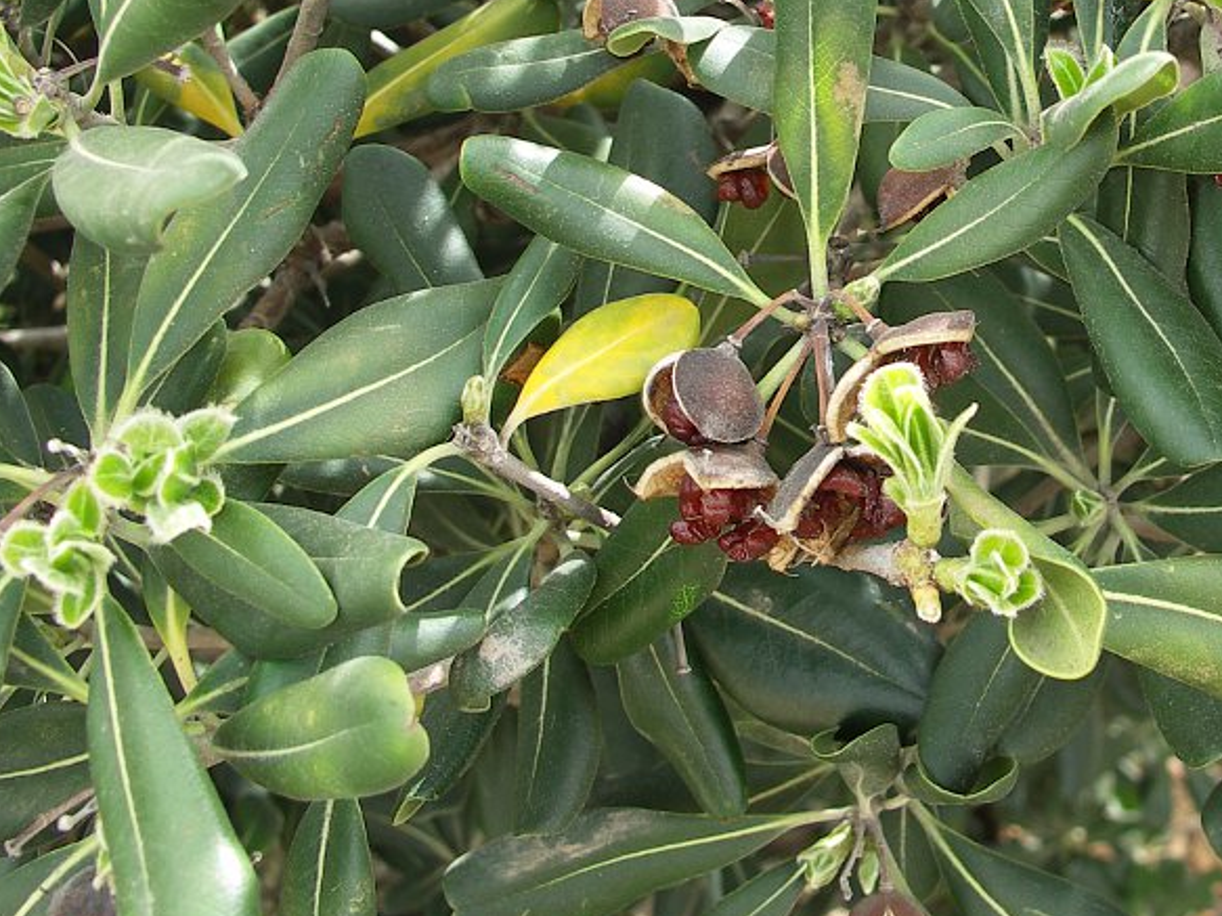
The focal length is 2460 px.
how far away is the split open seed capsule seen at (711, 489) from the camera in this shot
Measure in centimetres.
Close to 40.8 centimetres.

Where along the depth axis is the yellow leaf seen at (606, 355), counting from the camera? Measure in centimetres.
Its depth is about 44.4 centimetres.

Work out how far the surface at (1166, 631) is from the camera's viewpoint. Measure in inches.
Estimated at 16.8 inches.

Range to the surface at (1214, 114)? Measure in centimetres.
Estimated at 41.8 centimetres.

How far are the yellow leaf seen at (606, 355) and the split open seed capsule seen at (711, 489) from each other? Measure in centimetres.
Roughly 4.7 centimetres in a straight line.

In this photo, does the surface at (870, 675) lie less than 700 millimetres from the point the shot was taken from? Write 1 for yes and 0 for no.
1

